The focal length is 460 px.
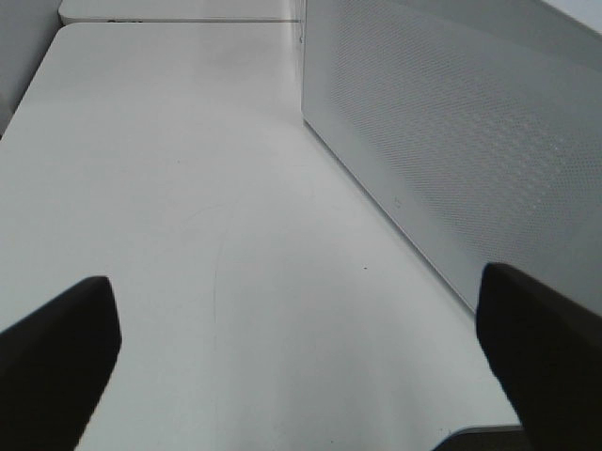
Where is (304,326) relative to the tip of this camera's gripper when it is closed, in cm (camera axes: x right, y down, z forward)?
(0.4, 6.8, 25.9)

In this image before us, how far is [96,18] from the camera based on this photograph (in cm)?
69.0

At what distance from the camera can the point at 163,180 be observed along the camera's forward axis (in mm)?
482

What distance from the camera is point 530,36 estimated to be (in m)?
0.24

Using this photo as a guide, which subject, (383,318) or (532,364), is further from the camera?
(383,318)

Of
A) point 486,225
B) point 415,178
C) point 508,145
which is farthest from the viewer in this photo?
point 415,178

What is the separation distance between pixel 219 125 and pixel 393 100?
0.24 m

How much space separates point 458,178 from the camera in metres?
0.34

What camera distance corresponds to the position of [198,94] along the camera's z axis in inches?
22.77

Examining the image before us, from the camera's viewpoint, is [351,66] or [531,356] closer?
[531,356]

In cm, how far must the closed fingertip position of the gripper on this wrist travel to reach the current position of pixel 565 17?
20.3

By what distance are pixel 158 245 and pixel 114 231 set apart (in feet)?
0.15

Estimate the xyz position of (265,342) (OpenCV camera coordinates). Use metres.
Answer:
(-0.027, 0.109, 0.370)

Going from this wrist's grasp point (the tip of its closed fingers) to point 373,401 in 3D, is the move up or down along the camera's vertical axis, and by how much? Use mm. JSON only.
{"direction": "down", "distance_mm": 113}

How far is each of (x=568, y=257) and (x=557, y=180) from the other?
1.88 inches

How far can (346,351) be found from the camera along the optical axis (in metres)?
0.37

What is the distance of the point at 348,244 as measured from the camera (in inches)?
17.05

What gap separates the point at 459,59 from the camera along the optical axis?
29.5cm

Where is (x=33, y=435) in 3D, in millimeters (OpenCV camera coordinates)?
(-48, 42, 84)

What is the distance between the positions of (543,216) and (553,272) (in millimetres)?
37

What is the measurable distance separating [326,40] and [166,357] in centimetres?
30.7

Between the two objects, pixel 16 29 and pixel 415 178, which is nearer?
pixel 415 178

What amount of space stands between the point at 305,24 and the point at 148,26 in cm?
32.7

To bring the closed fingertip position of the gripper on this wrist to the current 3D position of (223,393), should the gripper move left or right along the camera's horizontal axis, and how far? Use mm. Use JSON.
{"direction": "left", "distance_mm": 56}

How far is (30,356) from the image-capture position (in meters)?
0.09

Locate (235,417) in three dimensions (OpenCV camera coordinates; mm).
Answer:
(-45, 152, 334)

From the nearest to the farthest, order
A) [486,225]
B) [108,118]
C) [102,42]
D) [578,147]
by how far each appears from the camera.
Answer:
[578,147]
[486,225]
[108,118]
[102,42]
